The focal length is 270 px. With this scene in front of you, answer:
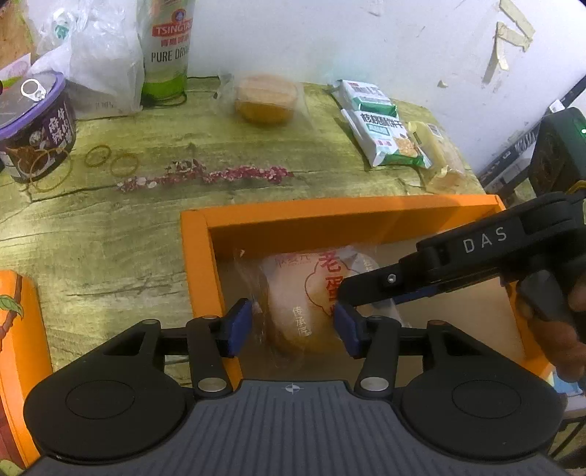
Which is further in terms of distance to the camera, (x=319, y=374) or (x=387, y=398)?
(x=319, y=374)

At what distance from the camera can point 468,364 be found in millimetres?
63

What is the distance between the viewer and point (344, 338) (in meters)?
0.11

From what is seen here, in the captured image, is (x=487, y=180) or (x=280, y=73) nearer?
(x=280, y=73)

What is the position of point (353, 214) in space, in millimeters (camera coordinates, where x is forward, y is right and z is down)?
(198, 44, -22)

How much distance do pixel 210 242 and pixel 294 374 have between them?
10.7 centimetres

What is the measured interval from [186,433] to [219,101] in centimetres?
31.8

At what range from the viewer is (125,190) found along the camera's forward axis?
0.698ft

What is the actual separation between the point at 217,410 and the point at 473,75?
0.66 m

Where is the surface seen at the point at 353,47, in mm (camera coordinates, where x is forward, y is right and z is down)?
(330, 89, -294)

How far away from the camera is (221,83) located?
0.32m

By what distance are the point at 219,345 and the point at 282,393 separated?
0.143 ft

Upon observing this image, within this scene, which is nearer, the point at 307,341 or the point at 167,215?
the point at 307,341

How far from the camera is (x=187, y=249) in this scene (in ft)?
0.49

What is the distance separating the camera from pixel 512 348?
25.5cm

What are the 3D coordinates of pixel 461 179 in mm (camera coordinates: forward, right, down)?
(301, 216, -84)

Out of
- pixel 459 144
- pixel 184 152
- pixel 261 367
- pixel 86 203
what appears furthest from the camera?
pixel 459 144

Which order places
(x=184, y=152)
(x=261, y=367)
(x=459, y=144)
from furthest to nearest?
(x=459, y=144)
(x=184, y=152)
(x=261, y=367)

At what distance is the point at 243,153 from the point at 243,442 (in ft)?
0.85

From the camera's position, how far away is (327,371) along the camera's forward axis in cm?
18.9

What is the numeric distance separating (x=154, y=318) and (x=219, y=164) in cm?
15.3

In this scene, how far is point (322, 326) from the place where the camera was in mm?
142

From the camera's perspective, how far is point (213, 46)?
10.97 inches
